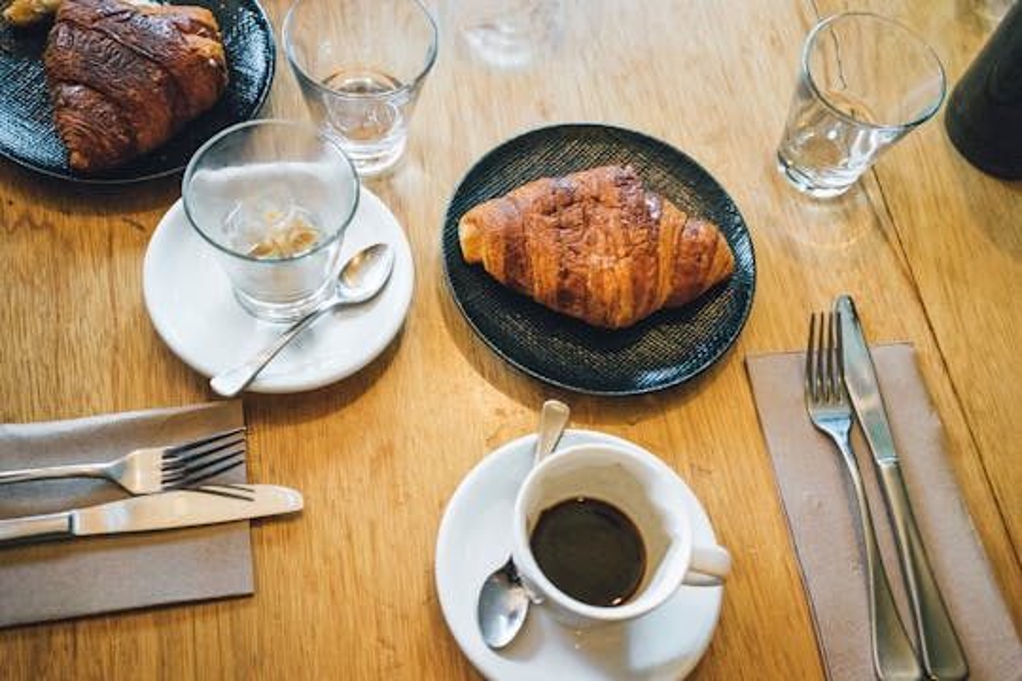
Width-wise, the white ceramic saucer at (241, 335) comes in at 13.8 cm.
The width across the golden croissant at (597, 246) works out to 8.5 cm.
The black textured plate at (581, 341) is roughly 17.2 cm across.
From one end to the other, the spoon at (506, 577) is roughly 12.3 cm.
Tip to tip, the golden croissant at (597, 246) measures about 15.1 cm.
